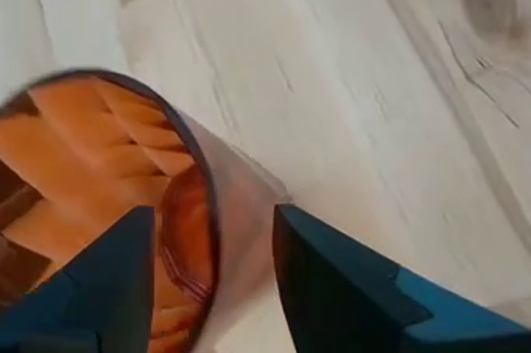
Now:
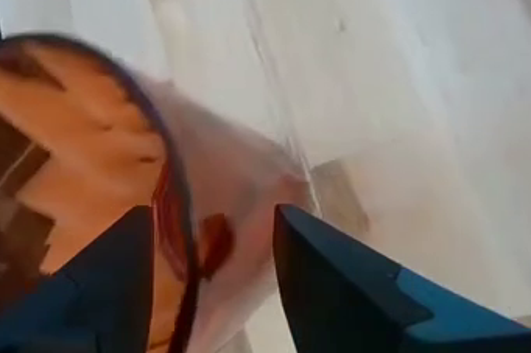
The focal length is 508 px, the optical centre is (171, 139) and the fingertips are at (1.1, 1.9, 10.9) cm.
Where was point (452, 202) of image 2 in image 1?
[379, 227]
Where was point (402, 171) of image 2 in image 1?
[339, 203]
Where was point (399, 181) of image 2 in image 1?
[337, 210]
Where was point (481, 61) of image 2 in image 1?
[396, 112]
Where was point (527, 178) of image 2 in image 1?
[435, 205]
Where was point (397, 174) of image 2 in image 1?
[335, 205]
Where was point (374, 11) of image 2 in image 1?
[313, 73]
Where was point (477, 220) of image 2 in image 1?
[399, 240]
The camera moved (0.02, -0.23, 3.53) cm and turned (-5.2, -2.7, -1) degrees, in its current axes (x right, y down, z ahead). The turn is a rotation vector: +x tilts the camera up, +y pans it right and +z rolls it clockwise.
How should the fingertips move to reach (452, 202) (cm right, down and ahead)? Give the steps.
Same point in image 1: (379, 227)
Lens distortion: small
With the camera's turn undone = (379, 227) rotated by (5.2, 2.7, 1) degrees = (404, 185)
Shift in x = 404 - 452 = -48 px
Pixels from centre = 404 - 171 = 233 px
Depth = (focal length * move right - pixels from centre * move ahead) / shift = (508 * 0.02 - 233 * 3.53) / (-48) = (10.16 - 822.49) / (-48) = -812.33 / (-48) = 16.9 cm
Right of the camera = (x - centre x) * depth / focal length = (452 - 171) * 16.9 / 508 = 9.3 cm
Down from the camera = (y - centre y) * depth / focal length = (202 - 139) * 16.9 / 508 = 2.1 cm
Offset = (right, down, depth) - fingertips = (9.3, 2.1, 16.9) - (1.1, 1.9, 10.9) = (8.2, 0.2, 6.0) cm
Would closing now pinch that exact spot? no
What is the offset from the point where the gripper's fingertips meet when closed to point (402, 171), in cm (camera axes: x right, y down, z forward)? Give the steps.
Same point in image 1: (339, 203)
Lens distortion: small
With the camera's turn undone = (339, 203) rotated by (5.2, 2.7, 1) degrees = (364, 160)
Shift in x = 364 - 402 = -38 px
Pixels from centre = 364 - 171 = 193 px
Depth = (focal length * move right - pixels from centre * move ahead) / shift = (508 * 0.02 - 193 * 3.53) / (-38) = (10.16 - 681.29) / (-38) = -671.13 / (-38) = 17.7 cm
Right of the camera = (x - centre x) * depth / focal length = (402 - 171) * 17.7 / 508 = 8.0 cm
Down from the camera = (y - centre y) * depth / focal length = (171 - 139) * 17.7 / 508 = 1.1 cm
Offset = (right, down, depth) - fingertips = (8.0, 1.1, 17.7) - (1.1, 1.9, 10.9) = (6.9, -0.8, 6.8) cm
Would closing now pinch that exact spot? no
